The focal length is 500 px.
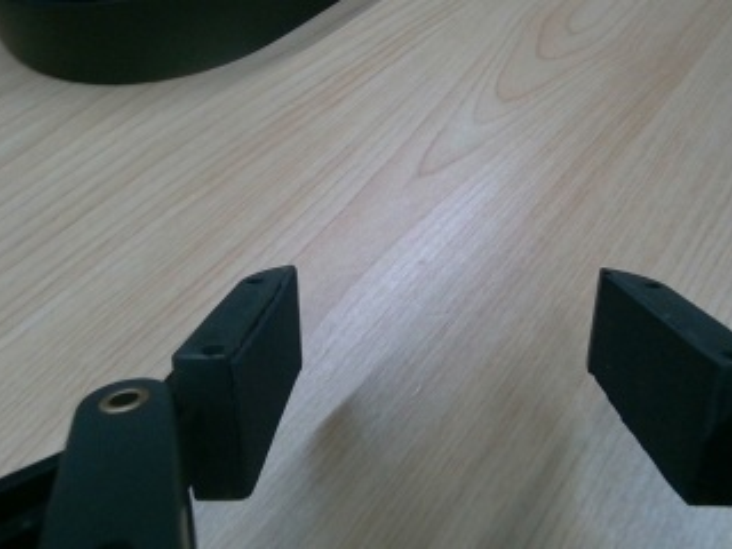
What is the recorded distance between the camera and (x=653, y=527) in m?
0.096

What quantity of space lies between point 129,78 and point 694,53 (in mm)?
215

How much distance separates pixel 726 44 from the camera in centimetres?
18.0

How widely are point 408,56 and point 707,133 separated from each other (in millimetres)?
110

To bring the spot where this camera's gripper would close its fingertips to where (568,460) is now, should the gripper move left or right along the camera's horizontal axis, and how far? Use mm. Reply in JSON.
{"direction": "right", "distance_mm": 27}

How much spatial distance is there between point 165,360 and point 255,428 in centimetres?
6.2

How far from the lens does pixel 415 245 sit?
0.141 meters

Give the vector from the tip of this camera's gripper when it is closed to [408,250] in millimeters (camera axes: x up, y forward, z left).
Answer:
(14, 28, 5)

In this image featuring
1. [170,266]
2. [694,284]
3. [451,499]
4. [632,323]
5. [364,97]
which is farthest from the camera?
[364,97]

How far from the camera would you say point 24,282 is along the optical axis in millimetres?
147

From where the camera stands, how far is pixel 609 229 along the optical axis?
0.453 feet

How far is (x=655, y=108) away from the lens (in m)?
0.164

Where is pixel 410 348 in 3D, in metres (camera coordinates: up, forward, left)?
(-0.019, 0.124, -0.011)

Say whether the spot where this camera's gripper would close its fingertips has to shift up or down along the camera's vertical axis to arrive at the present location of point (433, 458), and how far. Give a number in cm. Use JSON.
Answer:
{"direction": "down", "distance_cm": 3.3}

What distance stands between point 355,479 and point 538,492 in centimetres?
3.9

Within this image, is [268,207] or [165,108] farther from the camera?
[165,108]

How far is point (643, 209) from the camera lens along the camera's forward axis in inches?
5.55

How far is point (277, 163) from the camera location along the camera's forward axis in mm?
166

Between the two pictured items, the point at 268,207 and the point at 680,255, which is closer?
the point at 680,255

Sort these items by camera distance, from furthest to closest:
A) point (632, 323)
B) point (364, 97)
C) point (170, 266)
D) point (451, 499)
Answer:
point (364, 97) → point (170, 266) → point (451, 499) → point (632, 323)

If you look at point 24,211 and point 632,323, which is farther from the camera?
point 24,211

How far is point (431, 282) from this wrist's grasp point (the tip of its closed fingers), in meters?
0.022

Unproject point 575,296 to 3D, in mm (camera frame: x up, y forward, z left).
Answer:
(-6, 127, -55)

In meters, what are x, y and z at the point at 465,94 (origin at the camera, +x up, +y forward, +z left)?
(0.065, 0.177, -0.036)

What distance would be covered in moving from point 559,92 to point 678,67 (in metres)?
0.048

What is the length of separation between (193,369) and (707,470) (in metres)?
0.073

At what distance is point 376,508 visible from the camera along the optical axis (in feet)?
0.342
